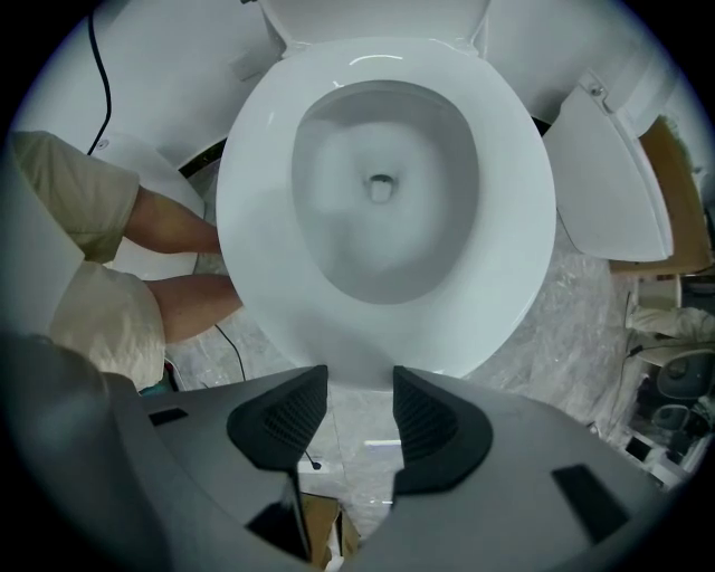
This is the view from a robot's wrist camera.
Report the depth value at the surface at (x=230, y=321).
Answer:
60.4 cm
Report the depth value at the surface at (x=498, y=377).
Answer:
48.1 cm
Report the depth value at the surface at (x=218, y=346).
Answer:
60.5 cm
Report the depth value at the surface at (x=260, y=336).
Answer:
58.5 cm
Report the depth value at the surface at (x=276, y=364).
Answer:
57.3 cm
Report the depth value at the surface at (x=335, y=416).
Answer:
55.3 cm
